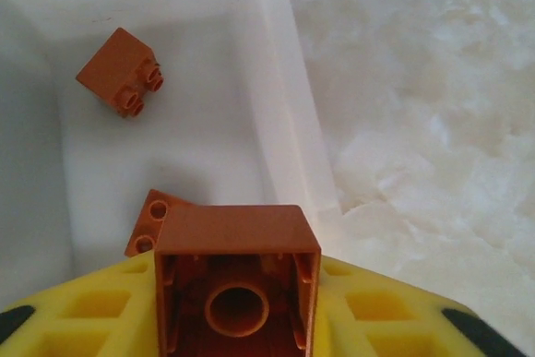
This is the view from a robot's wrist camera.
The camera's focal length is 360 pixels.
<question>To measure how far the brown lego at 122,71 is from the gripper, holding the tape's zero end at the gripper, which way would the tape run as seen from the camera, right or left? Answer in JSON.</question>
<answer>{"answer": "left"}</answer>
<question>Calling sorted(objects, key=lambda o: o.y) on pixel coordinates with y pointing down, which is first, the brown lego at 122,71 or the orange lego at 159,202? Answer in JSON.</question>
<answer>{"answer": "the brown lego"}</answer>
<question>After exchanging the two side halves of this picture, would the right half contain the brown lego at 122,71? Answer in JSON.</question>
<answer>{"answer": "yes"}</answer>
